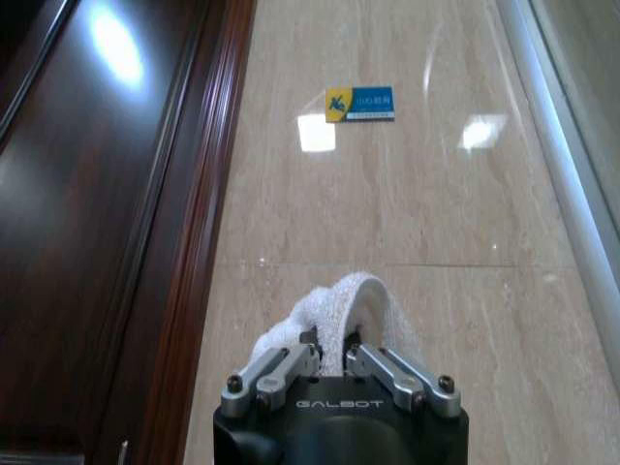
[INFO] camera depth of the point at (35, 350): 54.0 cm.
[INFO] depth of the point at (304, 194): 49.6 cm.
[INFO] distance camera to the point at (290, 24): 65.9 cm.
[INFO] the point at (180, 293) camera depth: 43.1 cm.
